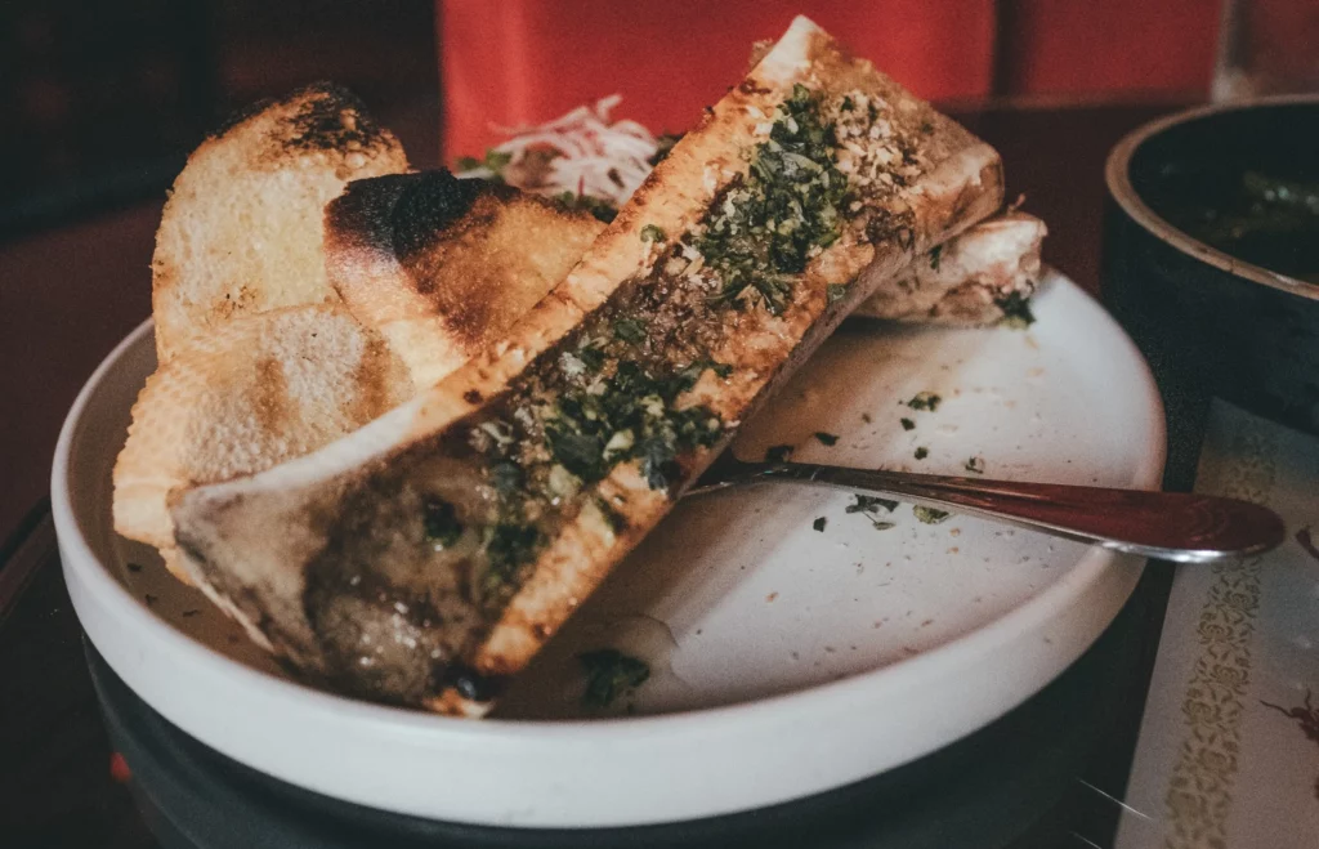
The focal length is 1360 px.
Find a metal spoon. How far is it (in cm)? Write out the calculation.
Position in the image: (1050, 505)
Endpoints: (712, 468), (1282, 536)
Size in pixels = sqrt((1282 - 712)**2 + (536 - 468)**2) = 574 px
Actual size ~ 11.0 cm
Depth = focal length * actual size / size in pixels = 1360 * 11.0 / 574 = 26.1 cm
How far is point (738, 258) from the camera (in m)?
0.297
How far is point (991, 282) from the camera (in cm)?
35.8
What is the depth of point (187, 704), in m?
0.232
